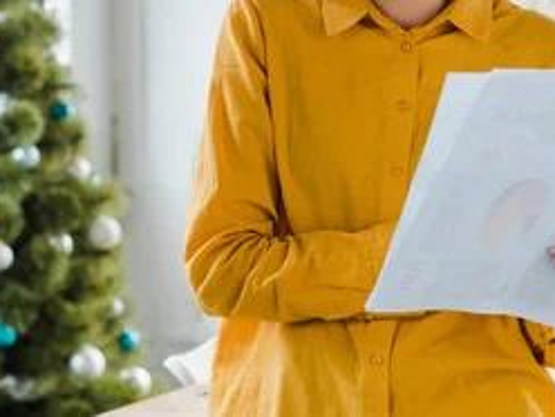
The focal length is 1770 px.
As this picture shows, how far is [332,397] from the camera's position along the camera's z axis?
1325 mm

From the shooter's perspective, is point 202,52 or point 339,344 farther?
point 202,52

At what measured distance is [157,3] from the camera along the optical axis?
15.1ft

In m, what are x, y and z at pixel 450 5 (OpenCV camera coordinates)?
(0.13, -0.15, 1.33)

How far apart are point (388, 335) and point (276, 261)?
0.34 ft

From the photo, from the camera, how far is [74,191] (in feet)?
11.3

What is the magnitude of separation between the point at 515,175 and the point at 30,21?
2.18 m

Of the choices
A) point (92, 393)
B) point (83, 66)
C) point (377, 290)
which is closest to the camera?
point (377, 290)

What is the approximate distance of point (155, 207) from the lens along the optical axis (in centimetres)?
468

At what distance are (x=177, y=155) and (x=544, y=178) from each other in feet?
11.2

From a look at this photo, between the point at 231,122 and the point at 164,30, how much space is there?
11.0 ft

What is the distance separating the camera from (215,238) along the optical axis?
4.26 feet

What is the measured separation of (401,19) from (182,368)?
116cm

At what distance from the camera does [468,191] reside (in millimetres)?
1251

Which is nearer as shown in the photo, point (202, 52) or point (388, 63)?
point (388, 63)

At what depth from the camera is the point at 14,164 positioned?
10.7 feet

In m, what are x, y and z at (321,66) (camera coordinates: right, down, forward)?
(0.03, -0.11, 1.33)

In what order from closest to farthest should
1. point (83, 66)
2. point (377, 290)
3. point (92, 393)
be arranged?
1. point (377, 290)
2. point (92, 393)
3. point (83, 66)

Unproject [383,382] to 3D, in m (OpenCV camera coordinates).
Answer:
(0.08, 0.13, 1.31)

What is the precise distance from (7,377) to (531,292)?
220 centimetres

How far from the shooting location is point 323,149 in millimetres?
1318

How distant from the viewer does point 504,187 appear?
1.26 meters

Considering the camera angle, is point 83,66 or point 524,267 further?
point 83,66
